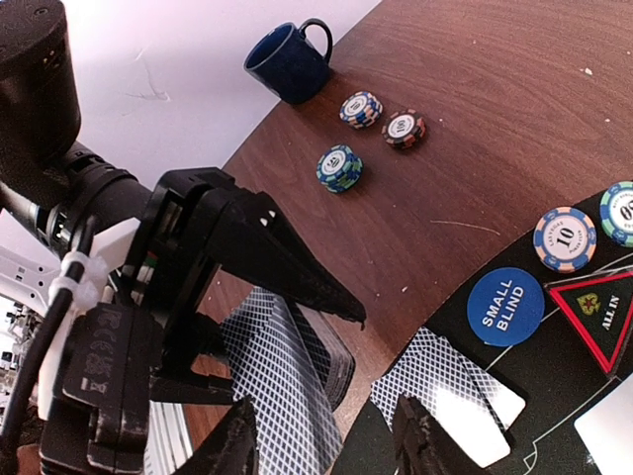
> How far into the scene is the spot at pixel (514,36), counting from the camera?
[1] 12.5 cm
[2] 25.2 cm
2
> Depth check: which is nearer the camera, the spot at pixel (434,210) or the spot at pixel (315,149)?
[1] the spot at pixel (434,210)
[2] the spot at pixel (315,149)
1
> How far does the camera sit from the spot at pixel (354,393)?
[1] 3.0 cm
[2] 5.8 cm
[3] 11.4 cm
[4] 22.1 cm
4
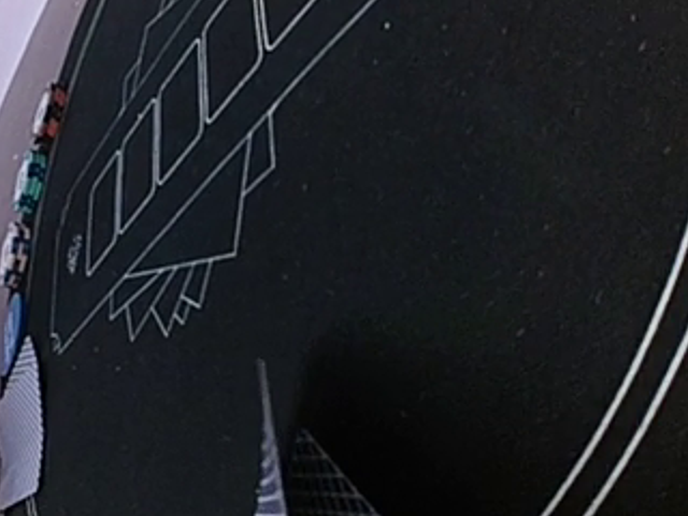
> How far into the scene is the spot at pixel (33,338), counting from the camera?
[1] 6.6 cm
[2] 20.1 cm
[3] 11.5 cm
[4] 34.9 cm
4
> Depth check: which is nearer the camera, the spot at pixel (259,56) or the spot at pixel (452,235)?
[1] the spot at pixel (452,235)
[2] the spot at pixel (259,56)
1
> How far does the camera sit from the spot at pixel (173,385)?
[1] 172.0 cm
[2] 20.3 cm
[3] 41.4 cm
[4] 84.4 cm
2
